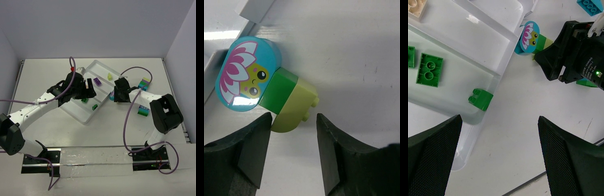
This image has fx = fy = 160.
The spot at pixel <351, 131> is how far from the table at <361, 61>? Round it. Don't use digits. seven centimetres
Does the spot at pixel <227, 63> appear closer to the camera than the table at <361, 61> in this picture? Write 1 for yes and 0 for no. 1
Which is farther from the spot the photo was taken from, the spot at pixel <209, 25> or the spot at pixel <351, 131>? the spot at pixel <351, 131>
How far away does the spot at pixel <354, 33> sit from the point where this was shot? Round it. Don't use digits. fourteen centimetres
Which sits further from the lens, the spot at pixel <253, 90> or the spot at pixel <355, 124>? the spot at pixel <355, 124>
what is distance of the spot at pixel <384, 81> to the camera
Round it. Don't use digits. fifteen centimetres
What is the Euclidean distance between the spot at pixel <227, 63> and the spot at pixel <354, 33>? Round it. Don't use digits. eleven centimetres
